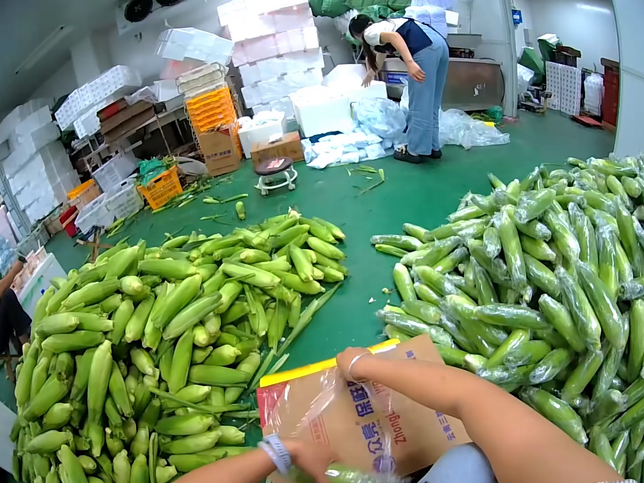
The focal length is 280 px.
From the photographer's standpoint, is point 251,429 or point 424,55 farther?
point 424,55

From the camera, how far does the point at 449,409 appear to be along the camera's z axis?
11.22 inches

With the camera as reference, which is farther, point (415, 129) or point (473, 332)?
point (415, 129)

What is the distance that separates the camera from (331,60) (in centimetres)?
387.0

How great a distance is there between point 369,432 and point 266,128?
254.1 cm

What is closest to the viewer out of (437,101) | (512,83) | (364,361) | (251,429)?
(364,361)

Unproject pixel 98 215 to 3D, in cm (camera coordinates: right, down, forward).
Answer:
(-229.3, -29.6, 214.2)

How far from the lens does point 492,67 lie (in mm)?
2327

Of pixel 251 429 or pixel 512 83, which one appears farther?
pixel 512 83

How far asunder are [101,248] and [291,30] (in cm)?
338.9

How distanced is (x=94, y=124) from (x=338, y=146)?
3132 mm

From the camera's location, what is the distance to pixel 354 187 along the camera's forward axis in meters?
1.68

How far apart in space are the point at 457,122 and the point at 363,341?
2174mm

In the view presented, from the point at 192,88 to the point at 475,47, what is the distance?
3.15 metres

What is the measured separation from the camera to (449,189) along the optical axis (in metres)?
1.55

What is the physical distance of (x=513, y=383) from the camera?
0.45 meters

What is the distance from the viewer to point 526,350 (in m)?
0.45

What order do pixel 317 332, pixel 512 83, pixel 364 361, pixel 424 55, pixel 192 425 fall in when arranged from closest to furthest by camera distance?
pixel 364 361 < pixel 192 425 < pixel 317 332 < pixel 424 55 < pixel 512 83

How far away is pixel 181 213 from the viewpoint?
2003 millimetres

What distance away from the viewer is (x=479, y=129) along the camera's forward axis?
7.037 ft

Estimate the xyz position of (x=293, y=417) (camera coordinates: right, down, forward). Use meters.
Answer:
(-0.060, 0.355, 0.478)

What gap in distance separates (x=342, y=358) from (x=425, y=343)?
0.662 feet

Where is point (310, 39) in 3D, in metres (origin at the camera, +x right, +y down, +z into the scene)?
(-0.175, -2.800, 3.069)
